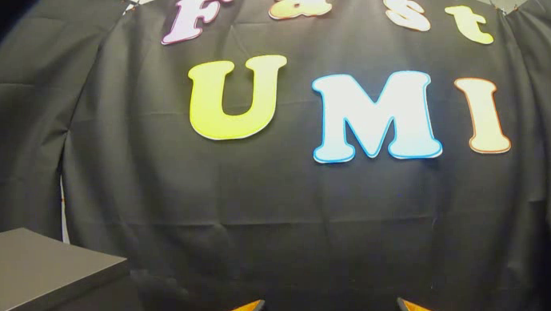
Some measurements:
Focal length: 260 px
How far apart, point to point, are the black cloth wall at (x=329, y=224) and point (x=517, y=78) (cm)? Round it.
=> My estimate is 91 centimeters.
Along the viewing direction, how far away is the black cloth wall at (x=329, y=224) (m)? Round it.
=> That's 0.67 meters.
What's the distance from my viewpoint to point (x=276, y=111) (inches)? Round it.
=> Depth: 31 inches.
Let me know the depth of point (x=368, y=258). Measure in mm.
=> The depth is 627 millimeters.
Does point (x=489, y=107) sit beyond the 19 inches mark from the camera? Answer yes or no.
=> Yes.
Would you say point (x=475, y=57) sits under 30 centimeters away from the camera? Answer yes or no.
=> No.
